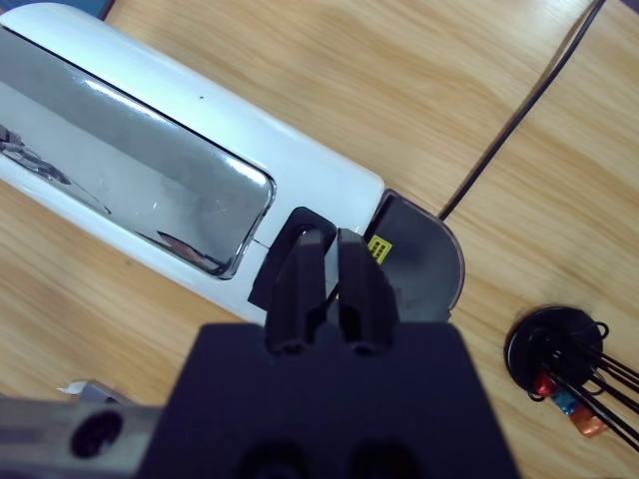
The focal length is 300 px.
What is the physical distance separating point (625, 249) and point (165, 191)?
0.450 metres

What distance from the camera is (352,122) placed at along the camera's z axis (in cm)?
32.1

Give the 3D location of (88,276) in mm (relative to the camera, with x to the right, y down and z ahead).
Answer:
(-295, 29, 362)

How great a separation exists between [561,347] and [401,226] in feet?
0.997

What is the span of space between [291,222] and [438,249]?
0.302 feet

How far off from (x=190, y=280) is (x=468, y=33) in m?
0.359

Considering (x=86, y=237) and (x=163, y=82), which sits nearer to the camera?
(x=163, y=82)

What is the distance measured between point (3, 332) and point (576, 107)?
748mm

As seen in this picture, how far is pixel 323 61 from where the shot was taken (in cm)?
31.4

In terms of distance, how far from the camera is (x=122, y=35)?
139 millimetres

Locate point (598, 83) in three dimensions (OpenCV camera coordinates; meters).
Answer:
(0.284, -0.179, 0.300)

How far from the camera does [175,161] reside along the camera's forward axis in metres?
0.122

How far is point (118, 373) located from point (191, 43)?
0.407 meters

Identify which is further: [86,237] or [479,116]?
[86,237]

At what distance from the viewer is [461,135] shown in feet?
1.038

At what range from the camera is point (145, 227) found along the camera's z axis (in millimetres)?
127

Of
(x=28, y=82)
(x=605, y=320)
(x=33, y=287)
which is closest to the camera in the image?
(x=28, y=82)

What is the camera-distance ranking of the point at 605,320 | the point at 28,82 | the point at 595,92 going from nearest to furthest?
the point at 28,82 → the point at 595,92 → the point at 605,320

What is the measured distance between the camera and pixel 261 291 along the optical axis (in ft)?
0.417

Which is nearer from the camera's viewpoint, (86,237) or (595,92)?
(595,92)

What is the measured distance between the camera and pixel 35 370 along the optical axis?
0.386 metres

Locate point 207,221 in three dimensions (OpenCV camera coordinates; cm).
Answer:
(-5.0, -1.4, 12.4)

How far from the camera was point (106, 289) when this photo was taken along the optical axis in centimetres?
36.4
